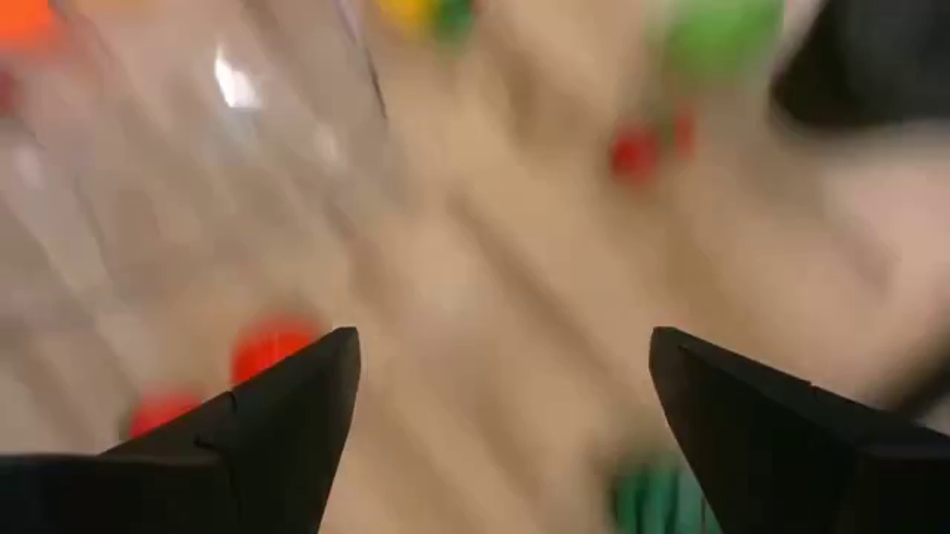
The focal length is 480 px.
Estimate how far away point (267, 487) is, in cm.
6.5
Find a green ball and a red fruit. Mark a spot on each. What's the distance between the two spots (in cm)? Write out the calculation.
Green ball: at (720, 36), depth ≈ 29.1 cm
Red fruit: at (282, 335), depth ≈ 30.3 cm
Gap across the image ≈ 32.7 cm
Depth gap = 30.3 − 29.1 = 1.2 cm
Total distance = √(gap across the image² + depth gap²) = √(32.7² + 1.2²) = 32.7 cm
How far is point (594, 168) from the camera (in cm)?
31.8
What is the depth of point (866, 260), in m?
0.304
